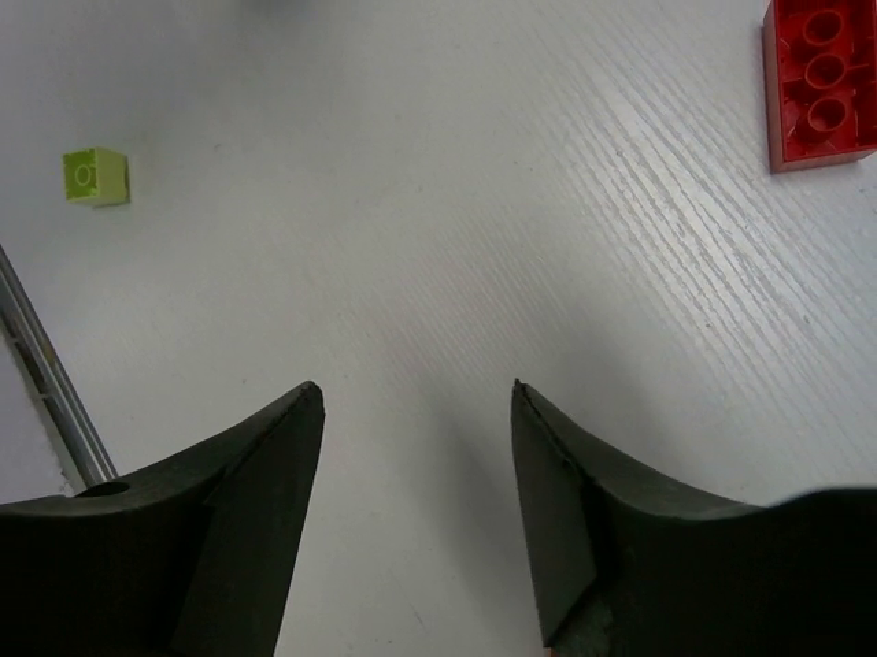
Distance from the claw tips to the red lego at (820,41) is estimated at 8.2 inches.
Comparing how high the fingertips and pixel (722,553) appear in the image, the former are higher.
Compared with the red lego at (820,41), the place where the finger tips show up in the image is lower.
